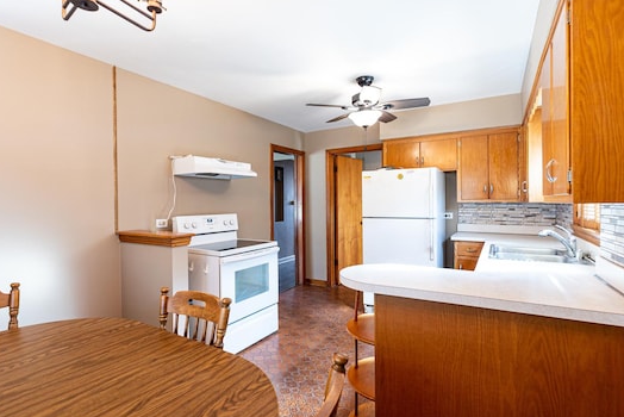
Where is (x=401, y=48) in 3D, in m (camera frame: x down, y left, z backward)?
(-1.16, -0.65, -2.37)

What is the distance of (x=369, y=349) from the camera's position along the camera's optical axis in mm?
2839

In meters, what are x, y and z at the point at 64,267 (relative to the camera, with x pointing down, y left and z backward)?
(0.42, 1.77, -2.34)

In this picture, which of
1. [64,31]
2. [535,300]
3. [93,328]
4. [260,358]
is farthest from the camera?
[260,358]

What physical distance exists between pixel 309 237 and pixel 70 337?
147 inches

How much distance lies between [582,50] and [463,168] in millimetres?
2707

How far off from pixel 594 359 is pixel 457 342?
43 centimetres

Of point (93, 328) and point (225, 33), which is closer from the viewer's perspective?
point (93, 328)

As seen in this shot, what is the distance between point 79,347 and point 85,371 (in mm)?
220

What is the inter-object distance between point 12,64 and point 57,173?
28.2 inches

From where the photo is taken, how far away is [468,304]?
127cm

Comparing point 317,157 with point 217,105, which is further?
point 317,157

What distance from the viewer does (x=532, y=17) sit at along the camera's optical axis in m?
1.99

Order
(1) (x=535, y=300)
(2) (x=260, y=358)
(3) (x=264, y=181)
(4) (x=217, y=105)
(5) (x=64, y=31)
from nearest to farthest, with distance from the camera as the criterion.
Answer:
(1) (x=535, y=300) → (5) (x=64, y=31) → (2) (x=260, y=358) → (4) (x=217, y=105) → (3) (x=264, y=181)

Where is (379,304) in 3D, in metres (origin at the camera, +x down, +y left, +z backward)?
(0.44, -0.31, -1.51)

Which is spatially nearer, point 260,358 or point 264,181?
point 260,358

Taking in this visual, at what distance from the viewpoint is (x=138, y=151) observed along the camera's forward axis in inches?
110

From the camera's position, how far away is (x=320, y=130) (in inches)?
190

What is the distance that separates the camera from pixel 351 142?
4.62 meters

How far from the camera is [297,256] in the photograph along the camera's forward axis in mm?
4913

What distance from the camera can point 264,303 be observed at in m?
3.06

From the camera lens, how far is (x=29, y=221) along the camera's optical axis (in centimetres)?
216

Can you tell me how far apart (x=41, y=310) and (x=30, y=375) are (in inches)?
61.0
